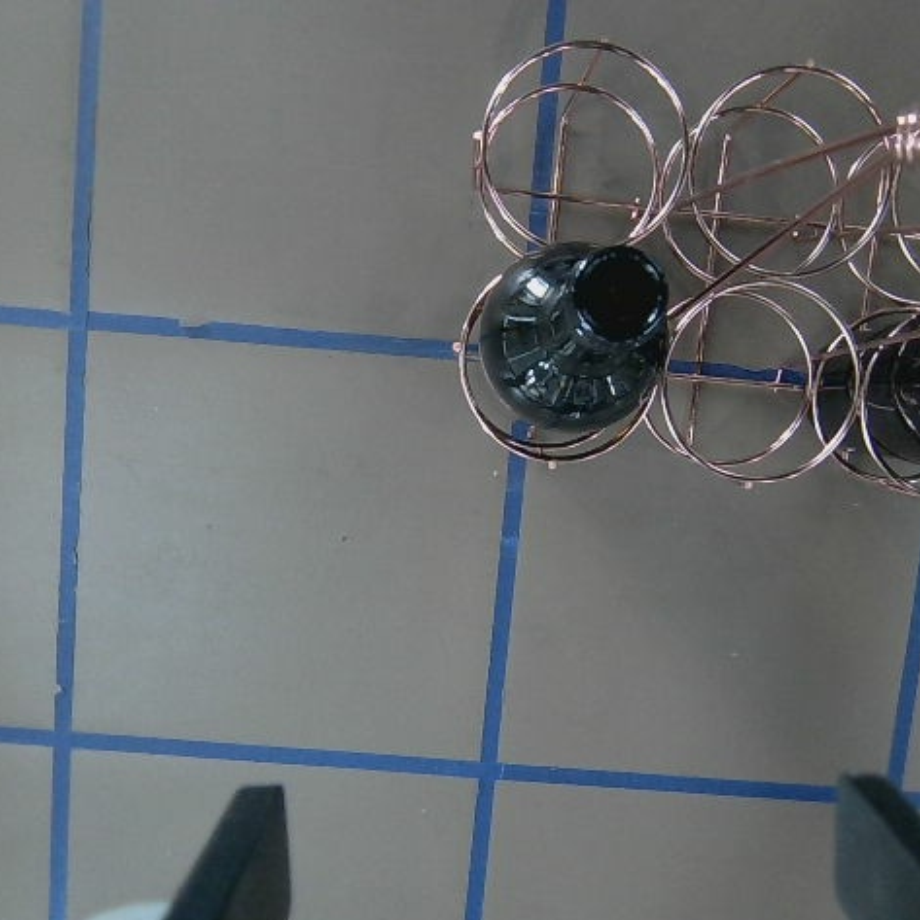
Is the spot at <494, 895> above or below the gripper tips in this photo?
The spot at <494, 895> appears below the gripper tips in the photo.

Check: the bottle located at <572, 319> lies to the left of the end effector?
no

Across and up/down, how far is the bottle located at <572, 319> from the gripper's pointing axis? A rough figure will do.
Move the gripper 0.01 metres to the right and 0.09 metres up.

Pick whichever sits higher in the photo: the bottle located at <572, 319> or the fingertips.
The bottle located at <572, 319> is higher in the photo.

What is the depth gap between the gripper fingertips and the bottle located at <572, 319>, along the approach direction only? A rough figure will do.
The bottle located at <572, 319> is 0.10 metres ahead.

